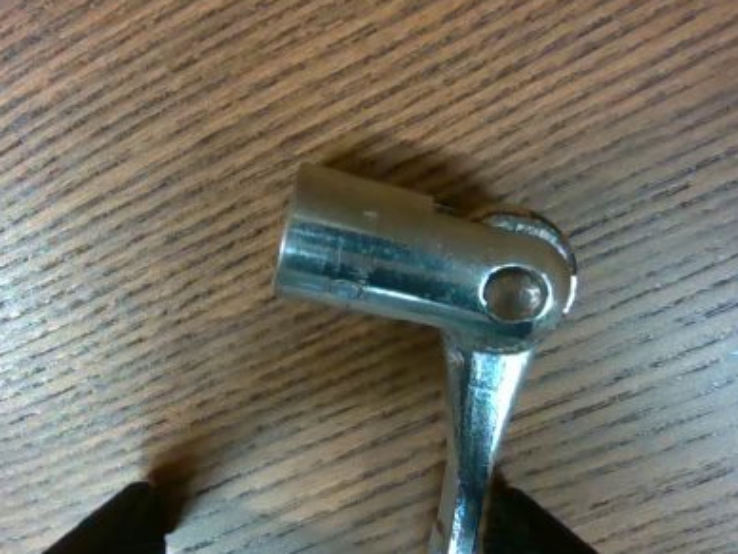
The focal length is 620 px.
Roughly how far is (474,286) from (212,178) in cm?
3.8

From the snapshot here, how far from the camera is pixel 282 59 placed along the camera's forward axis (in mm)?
78

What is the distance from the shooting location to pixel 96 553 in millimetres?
67

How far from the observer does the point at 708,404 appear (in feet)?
0.31

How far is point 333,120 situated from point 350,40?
0.01m

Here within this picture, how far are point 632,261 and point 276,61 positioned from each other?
56mm

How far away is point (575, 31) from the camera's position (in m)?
0.08

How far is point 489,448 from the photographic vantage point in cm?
8.1

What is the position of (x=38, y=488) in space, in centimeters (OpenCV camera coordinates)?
(-5.3, 3.4, 9.4)

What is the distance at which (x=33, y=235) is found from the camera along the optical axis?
0.08m

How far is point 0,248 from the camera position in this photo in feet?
0.27

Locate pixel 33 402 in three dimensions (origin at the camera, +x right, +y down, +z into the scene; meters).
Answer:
(-0.051, 0.019, 0.090)

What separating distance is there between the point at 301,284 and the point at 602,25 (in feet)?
0.16

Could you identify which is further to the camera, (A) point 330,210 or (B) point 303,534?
(B) point 303,534

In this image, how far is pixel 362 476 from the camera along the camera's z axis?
0.315 ft

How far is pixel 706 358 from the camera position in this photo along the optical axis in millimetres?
93

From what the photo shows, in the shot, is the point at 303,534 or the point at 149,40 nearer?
the point at 149,40

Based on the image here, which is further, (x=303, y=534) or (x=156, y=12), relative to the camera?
(x=303, y=534)

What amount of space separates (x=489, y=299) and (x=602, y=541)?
0.184 feet

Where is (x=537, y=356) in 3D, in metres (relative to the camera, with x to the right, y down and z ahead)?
(0.024, 0.012, 0.092)

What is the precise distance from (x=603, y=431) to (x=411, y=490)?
31 mm
